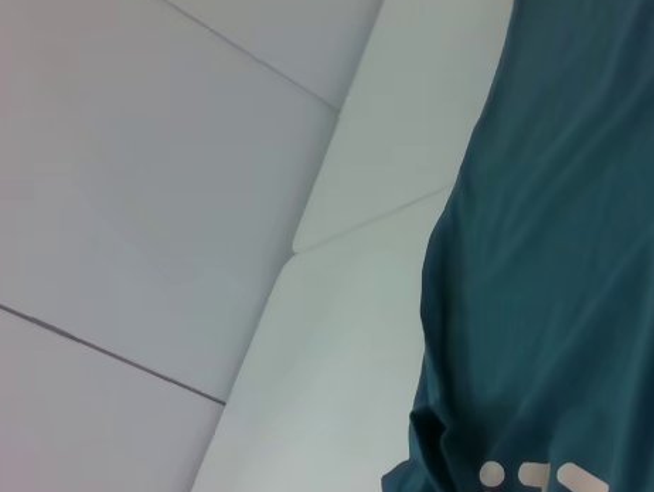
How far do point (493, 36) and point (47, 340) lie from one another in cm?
54.1

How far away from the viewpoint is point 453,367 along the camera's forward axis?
1.847 feet

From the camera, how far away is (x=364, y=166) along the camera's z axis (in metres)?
0.921

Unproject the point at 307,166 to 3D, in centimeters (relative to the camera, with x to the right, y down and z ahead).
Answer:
(-2.4, -10.0, 108.4)

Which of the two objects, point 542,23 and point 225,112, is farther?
point 225,112

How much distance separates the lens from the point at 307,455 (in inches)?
27.92

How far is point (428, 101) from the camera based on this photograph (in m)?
0.847

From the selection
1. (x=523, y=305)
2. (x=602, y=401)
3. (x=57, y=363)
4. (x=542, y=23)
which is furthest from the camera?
(x=57, y=363)

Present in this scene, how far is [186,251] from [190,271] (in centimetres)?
2.3

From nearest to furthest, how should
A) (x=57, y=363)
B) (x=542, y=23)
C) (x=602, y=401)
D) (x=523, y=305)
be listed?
(x=602, y=401) < (x=523, y=305) < (x=542, y=23) < (x=57, y=363)

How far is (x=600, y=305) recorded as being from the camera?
17.22 inches

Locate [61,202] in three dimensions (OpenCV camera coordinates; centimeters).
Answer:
(-28.3, -4.6, 93.6)

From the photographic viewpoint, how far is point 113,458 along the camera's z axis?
91.6cm

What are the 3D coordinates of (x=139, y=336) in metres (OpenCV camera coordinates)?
(-0.205, 0.100, 0.948)

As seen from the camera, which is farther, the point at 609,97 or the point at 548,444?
the point at 609,97

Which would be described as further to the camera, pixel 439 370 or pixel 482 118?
pixel 482 118

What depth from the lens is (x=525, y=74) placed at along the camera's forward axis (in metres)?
0.670

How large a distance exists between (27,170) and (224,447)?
1.172 ft

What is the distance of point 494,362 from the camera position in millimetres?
524

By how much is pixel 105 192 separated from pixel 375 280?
0.364 meters

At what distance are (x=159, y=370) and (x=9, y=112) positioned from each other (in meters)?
0.315

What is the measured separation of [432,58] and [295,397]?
37.7cm

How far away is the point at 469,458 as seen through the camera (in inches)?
18.93
